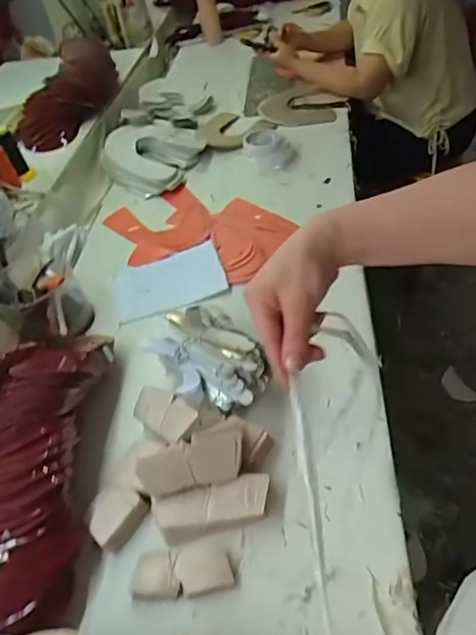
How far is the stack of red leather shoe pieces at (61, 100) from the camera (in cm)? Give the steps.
Edge pixels: (99, 40), (28, 149)
Actual size ≈ 34.5 cm
Size in the image = √((99 - 28)² + (149 - 40)²) = 130 px
Focal length ≈ 500 px
Depth = focal length · actual size / size in the image = 500 · 34.5 / 130 = 132.7 cm
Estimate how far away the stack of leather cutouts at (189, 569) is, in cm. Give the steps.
Edge pixels: (132, 581), (233, 569)
Actual size ≈ 12.5 cm
Size in the image = √((233 - 132)² + (581 - 569)²) = 102 px
Depth = focal length · actual size / size in the image = 500 · 12.5 / 102 = 61.3 cm
